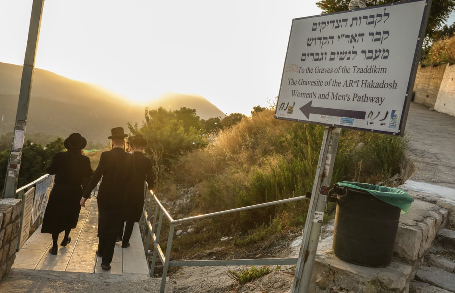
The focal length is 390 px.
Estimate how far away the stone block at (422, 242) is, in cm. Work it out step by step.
Endpoints: (421, 222), (420, 256)
Actual size ≈ 34.8 cm
Size in pixels = sqrt((421 - 420)^2 + (256 - 222)^2) = 34 px
Depth = focal length * actual size / size in pixels = 390 * 34.8 / 34 = 399.2 cm
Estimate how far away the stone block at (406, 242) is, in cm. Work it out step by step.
Endpoints: (412, 226), (405, 258)
Actual size ≈ 31.4 cm
Size in pixels = sqrt((412 - 405)^2 + (258 - 226)^2) = 33 px
Depth = focal length * actual size / size in pixels = 390 * 31.4 / 33 = 371.1 cm
